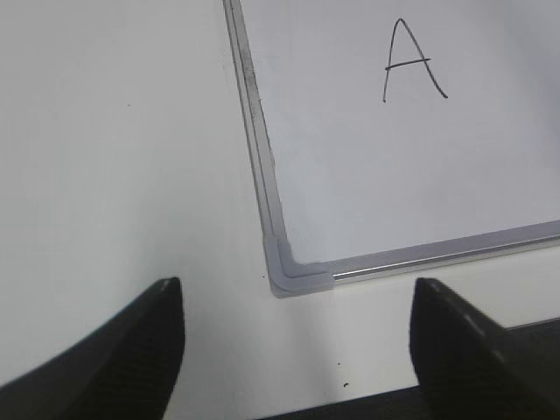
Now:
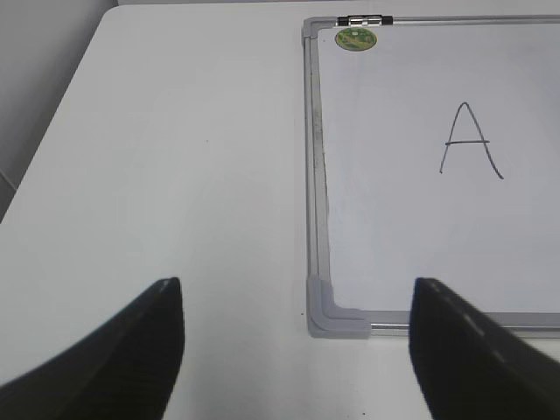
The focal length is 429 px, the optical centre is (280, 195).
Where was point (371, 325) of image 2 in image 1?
[334, 277]
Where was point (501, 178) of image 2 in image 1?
[446, 97]
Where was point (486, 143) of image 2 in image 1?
[426, 61]
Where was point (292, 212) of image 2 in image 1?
[236, 171]
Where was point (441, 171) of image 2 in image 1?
[384, 100]
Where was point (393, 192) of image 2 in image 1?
[338, 132]
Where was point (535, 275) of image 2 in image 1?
[488, 194]
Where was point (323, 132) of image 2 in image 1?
[255, 75]
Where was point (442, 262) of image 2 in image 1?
[396, 198]
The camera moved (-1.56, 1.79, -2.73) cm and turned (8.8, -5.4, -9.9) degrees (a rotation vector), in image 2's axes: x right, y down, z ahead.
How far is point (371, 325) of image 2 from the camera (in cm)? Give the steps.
In image 1: (334, 277)
Lens distortion: small
With the camera's turn undone = (334, 277) rotated by (-8.8, 5.4, 9.9) degrees = (357, 362)
Shift in y = 362 − 325 = 37 px
Pixels from centre = 362 − 195 = 167 px
Depth = (focal length × move down − pixels from centre × move ahead) / shift = (429 × 1.79 − 167 × (-2.73)) / 37 = (767.91 − (-455.91)) / 37 = 1223.82 / 37 = 33.1 cm
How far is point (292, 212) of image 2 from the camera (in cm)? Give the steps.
In image 1: (236, 171)
Lens distortion: small
With the camera's turn undone = (236, 171) rotated by (-8.8, 5.4, 9.9) degrees = (275, 233)
Shift in y = 233 − 212 = 21 px
Pixels from centre = 233 − 195 = 38 px
Depth = (focal length × move down − pixels from centre × move ahead) / shift = (429 × 1.79 − 38 × (-2.73)) / 21 = (767.91 − (-103.74)) / 21 = 871.65 / 21 = 41.5 cm
